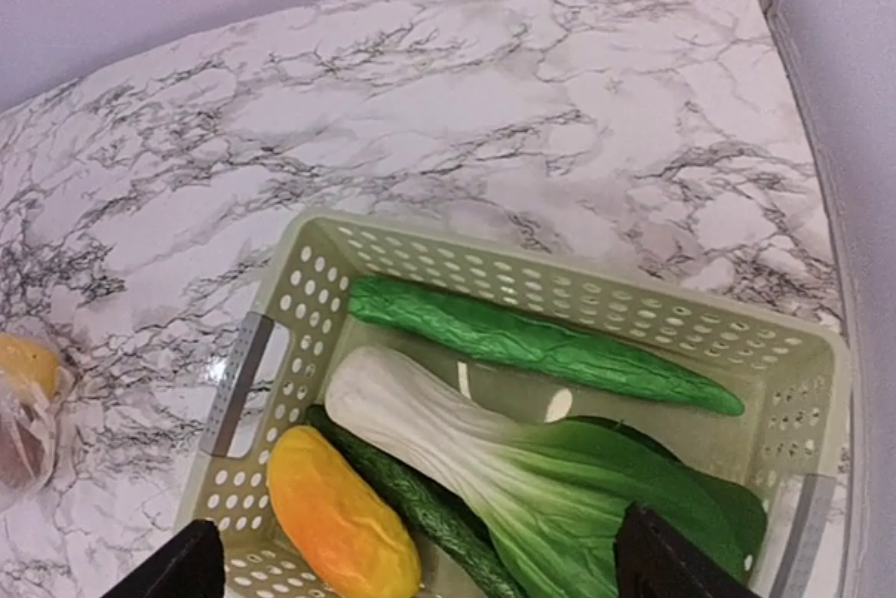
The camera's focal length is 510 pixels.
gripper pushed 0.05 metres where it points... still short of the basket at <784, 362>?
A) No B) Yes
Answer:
B
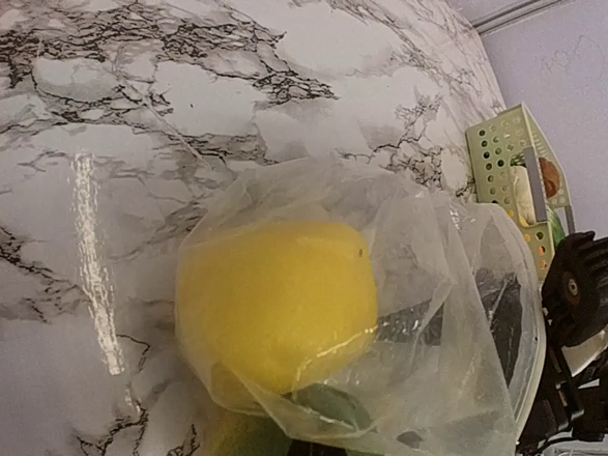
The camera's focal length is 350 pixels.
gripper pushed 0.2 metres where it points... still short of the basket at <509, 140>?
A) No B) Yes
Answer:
B
